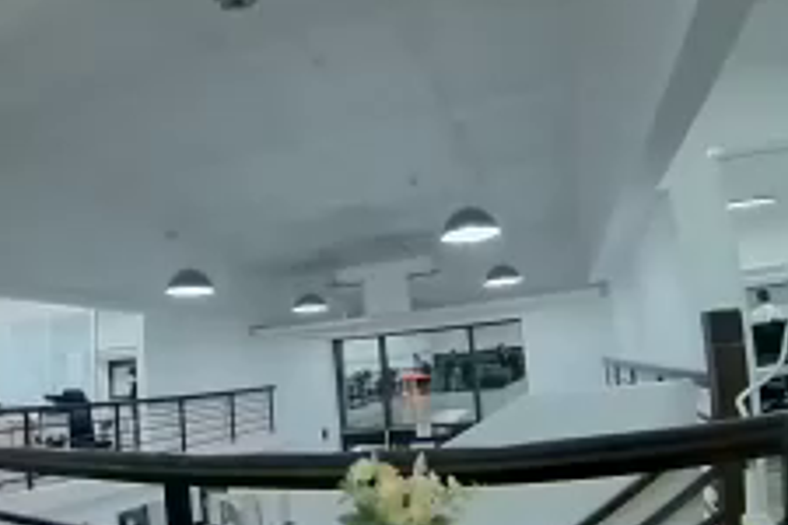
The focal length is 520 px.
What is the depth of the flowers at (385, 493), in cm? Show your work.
Physical size ≈ 18.5 cm
Opposite edges: (341, 493), (464, 493)
Size in pixels = 464 - 341 = 123 px
Distance = focal length · physical size / size in pixels = 520 · 18.5 / 123 = 78.2 cm
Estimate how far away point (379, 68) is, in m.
3.704
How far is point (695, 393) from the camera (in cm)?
213.9
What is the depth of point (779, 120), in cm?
277.1
